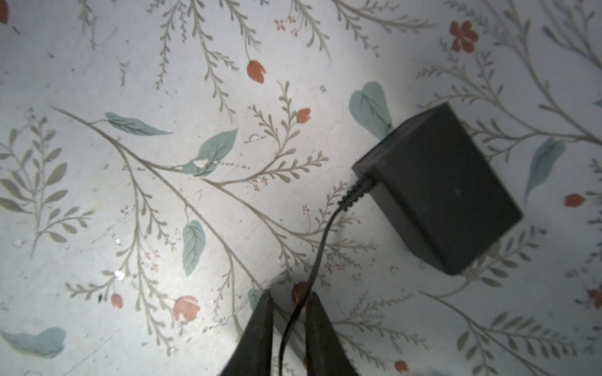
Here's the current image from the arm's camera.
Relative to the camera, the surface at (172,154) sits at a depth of 3.7 in.
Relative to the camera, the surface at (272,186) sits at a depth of 3.8 in.
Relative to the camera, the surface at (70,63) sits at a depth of 3.6 in.
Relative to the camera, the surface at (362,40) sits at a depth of 3.8 in.
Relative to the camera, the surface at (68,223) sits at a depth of 3.6 in.
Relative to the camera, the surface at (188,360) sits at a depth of 3.8 in.
